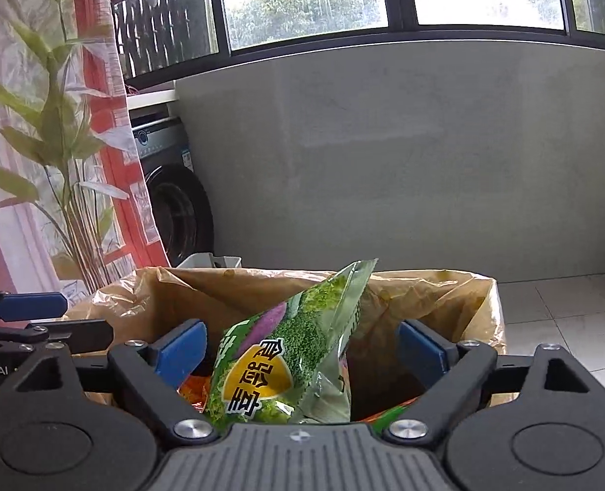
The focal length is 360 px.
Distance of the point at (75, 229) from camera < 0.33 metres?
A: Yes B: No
B

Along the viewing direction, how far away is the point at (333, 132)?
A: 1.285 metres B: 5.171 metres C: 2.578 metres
A

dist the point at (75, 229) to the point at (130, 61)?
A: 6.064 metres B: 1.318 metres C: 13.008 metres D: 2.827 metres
B

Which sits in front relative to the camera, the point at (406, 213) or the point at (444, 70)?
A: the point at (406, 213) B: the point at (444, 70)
B

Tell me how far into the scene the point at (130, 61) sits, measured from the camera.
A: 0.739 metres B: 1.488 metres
B

